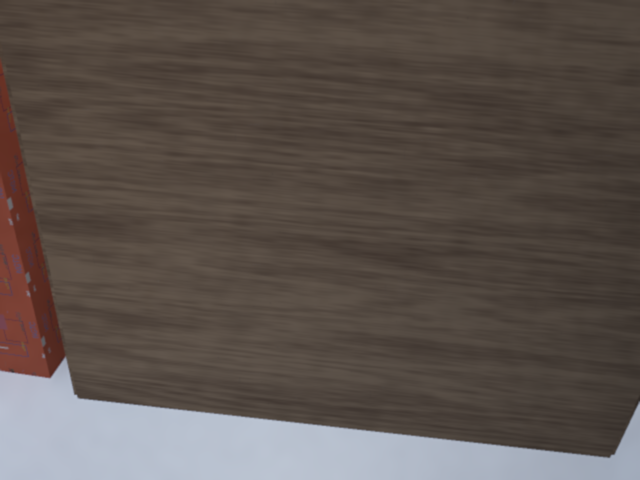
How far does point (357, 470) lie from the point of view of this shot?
Its depth is about 0.481 m.

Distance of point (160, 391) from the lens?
About 0.511 m from the camera.

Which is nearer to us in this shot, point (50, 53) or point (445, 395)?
Point (50, 53) is closer.

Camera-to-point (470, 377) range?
About 0.472 m from the camera.

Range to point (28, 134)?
That's 0.396 m.

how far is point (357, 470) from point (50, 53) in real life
Close to 0.360 m.

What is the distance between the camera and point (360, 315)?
I'd say 0.450 m.

